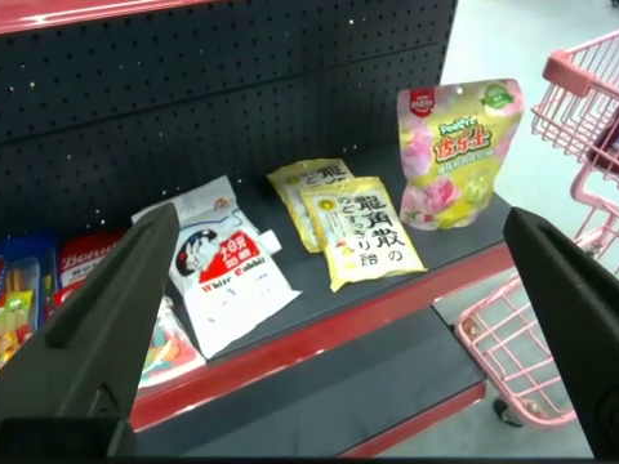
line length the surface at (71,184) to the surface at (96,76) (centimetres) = 15.5
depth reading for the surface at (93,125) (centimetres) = 53.5
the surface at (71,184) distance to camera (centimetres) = 57.0
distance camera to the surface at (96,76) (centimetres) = 50.3
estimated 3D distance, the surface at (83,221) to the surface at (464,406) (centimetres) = 81.4
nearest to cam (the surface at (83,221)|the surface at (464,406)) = surface at (83,221)
